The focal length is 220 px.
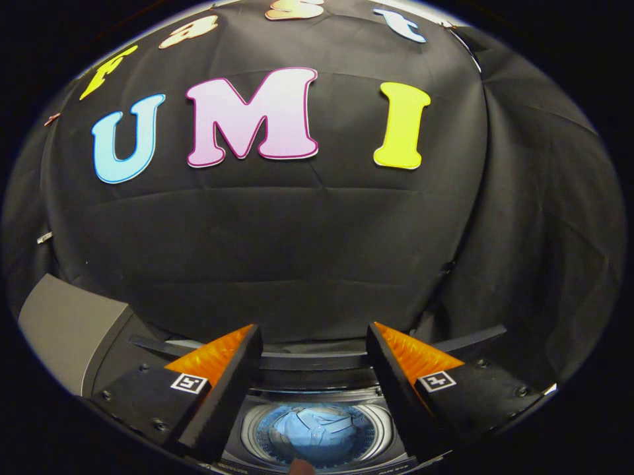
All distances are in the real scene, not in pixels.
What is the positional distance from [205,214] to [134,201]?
282 millimetres

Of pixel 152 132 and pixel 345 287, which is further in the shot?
pixel 345 287

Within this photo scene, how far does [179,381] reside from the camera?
57mm

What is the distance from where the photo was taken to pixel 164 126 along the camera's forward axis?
414 mm

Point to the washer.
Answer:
[74,330]

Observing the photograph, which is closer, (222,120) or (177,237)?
(222,120)

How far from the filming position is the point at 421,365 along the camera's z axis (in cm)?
8.5

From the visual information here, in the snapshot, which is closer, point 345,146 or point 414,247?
point 345,146

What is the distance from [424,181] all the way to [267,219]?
19.01 inches

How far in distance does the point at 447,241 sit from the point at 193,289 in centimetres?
93.5

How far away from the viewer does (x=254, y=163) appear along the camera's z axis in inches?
20.28

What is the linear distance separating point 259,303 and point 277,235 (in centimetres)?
30.7

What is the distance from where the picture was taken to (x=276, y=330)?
2.590ft

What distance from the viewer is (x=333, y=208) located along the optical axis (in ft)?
1.95

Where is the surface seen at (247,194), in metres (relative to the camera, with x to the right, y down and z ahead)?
(-0.187, -0.133, 0.552)

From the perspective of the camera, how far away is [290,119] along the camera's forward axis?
1.539ft

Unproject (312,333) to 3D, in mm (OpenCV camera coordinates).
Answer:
(-17, 456, 816)

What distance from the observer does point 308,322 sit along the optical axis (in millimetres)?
784
